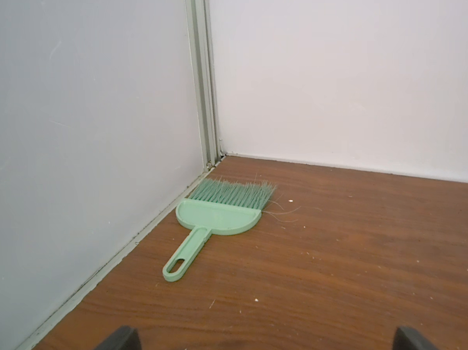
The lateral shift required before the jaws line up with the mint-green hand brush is 55 millimeters left.
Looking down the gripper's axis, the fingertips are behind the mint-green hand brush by 263 millimeters.
